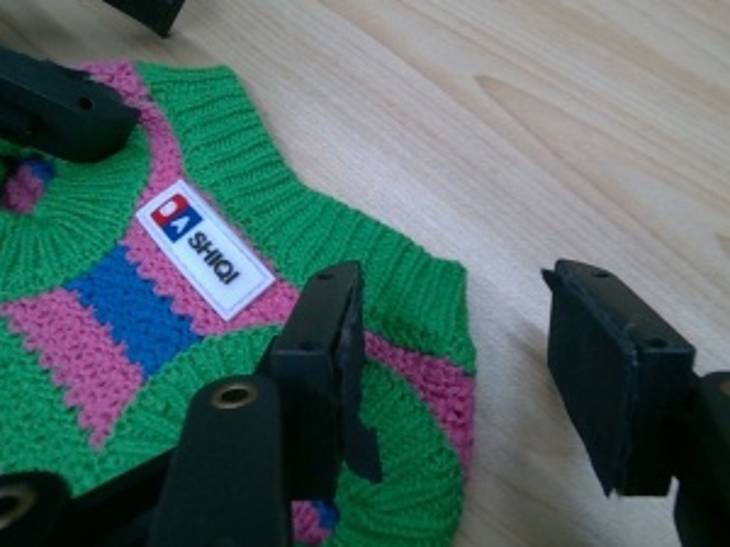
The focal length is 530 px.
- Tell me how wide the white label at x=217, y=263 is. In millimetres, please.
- Probably around 14 mm.
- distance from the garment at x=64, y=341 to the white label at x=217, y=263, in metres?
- I get 0.037 m.
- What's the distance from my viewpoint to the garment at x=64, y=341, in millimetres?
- 115 mm or so.
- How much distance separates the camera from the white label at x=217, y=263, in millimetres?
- Its depth is about 120 mm.
